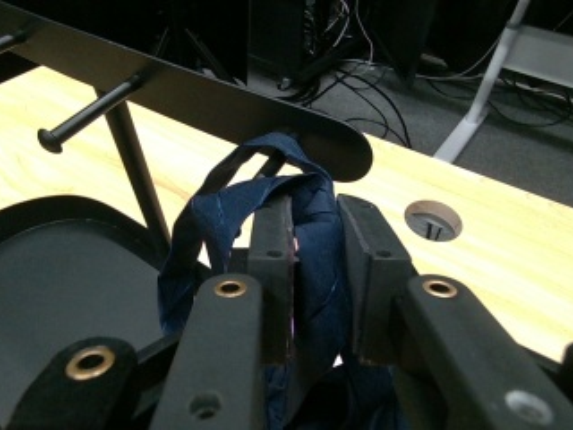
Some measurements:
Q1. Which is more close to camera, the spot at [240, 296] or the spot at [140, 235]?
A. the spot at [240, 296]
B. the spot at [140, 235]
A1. A. the spot at [240, 296]

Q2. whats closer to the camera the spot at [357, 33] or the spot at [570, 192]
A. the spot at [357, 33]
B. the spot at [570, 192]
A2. B. the spot at [570, 192]

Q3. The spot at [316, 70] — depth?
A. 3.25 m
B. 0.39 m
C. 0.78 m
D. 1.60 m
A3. D. 1.60 m

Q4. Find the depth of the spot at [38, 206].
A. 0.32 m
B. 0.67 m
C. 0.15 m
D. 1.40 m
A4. A. 0.32 m

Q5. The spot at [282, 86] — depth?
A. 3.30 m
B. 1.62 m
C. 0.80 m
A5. B. 1.62 m

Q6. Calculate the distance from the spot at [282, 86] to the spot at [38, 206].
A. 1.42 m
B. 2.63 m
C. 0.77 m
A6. A. 1.42 m

